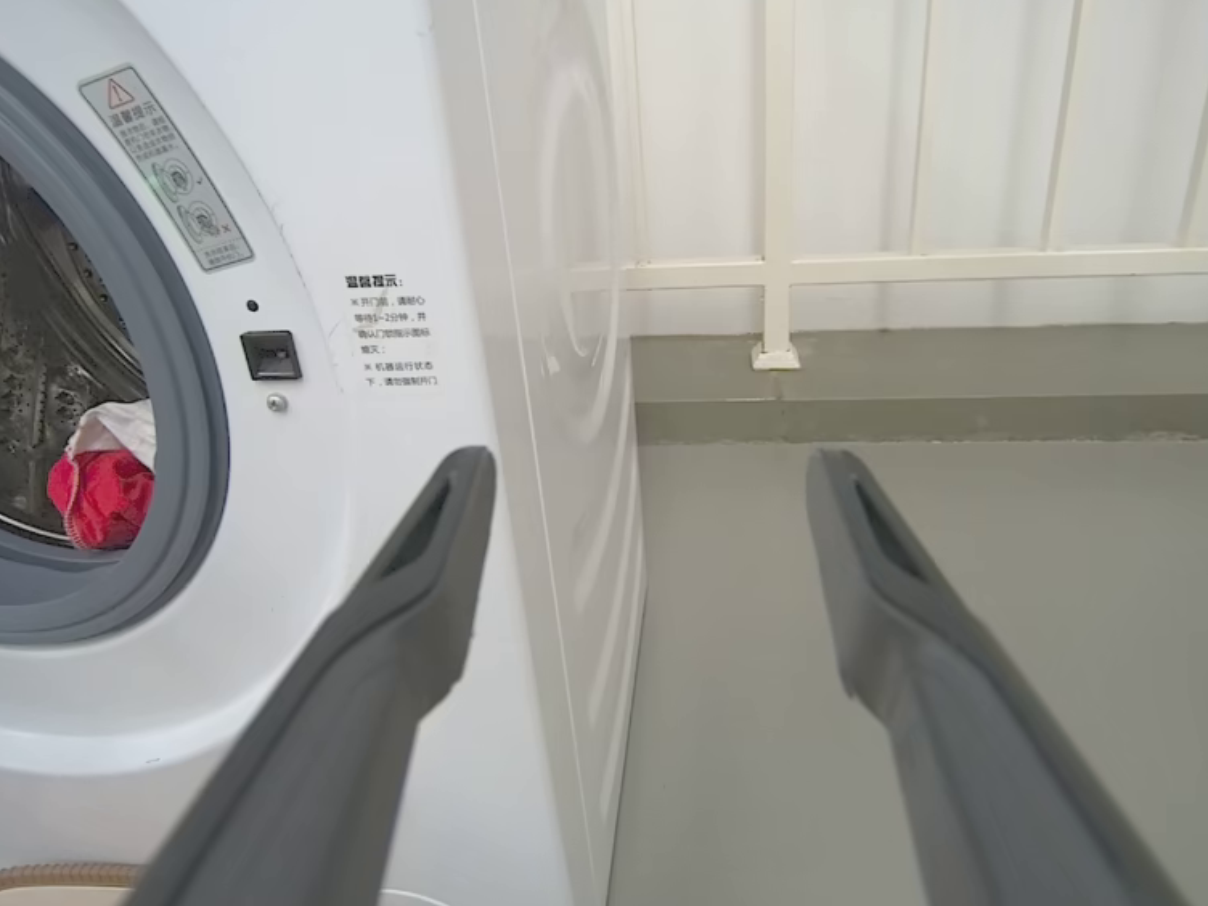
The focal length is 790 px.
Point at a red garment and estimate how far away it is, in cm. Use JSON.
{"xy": [102, 482], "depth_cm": 48.2}
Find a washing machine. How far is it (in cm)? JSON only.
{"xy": [108, 113], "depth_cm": 30.4}
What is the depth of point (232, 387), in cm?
35.2
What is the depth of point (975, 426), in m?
1.181
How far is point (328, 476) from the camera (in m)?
0.364
